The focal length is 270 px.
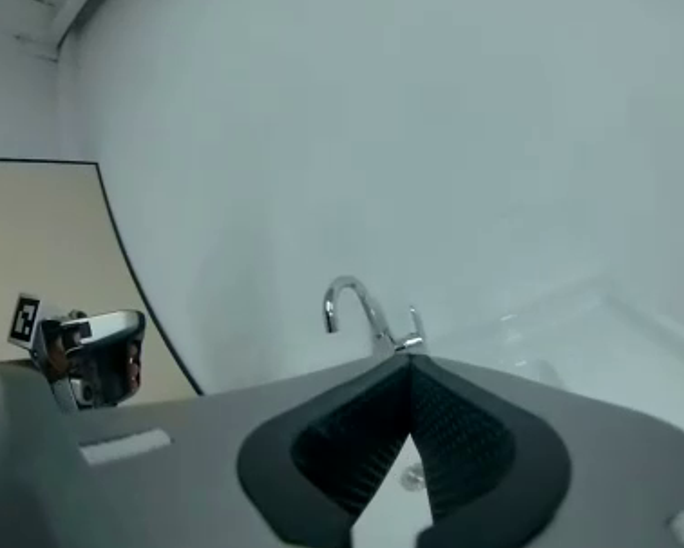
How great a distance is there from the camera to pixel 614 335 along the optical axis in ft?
1.076

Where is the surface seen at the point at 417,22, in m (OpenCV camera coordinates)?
(0.140, -0.574, 0.451)

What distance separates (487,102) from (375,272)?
0.462m

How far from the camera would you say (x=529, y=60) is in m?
0.383

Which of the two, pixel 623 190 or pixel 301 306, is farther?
pixel 301 306

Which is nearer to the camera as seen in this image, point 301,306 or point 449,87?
point 449,87

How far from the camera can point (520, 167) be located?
0.458 meters

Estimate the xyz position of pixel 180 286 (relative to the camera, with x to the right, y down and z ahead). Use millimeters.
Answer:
(-536, 54, 902)

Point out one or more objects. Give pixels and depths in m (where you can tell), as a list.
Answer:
- chrome faucet (375,315): 0.600 m
- basin (661,371)

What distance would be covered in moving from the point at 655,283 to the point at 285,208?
94.7cm

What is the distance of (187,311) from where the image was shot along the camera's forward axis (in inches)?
36.09

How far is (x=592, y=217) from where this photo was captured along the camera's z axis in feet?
1.382

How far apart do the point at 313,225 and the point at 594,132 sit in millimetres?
690

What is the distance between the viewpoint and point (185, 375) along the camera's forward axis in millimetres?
990

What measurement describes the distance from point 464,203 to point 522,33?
43.0cm

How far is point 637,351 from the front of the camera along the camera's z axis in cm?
26.9

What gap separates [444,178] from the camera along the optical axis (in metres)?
0.525
